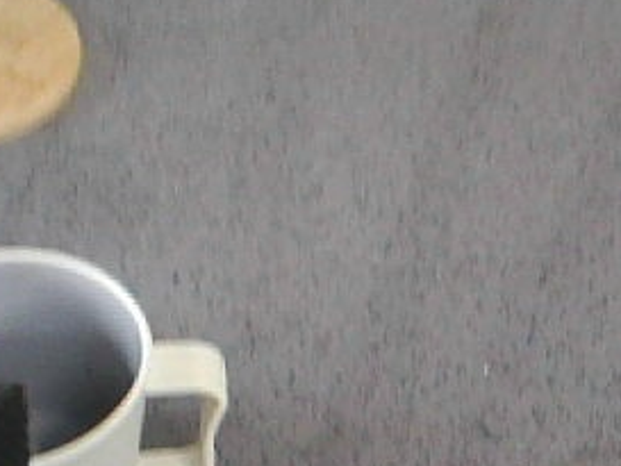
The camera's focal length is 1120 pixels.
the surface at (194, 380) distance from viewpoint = 367 millimetres
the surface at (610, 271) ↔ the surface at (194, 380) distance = 250 millimetres
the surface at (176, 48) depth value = 598 millimetres
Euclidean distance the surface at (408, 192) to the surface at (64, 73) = 181 millimetres
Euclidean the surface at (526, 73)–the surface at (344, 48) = 104 millimetres
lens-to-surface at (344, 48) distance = 616 millimetres
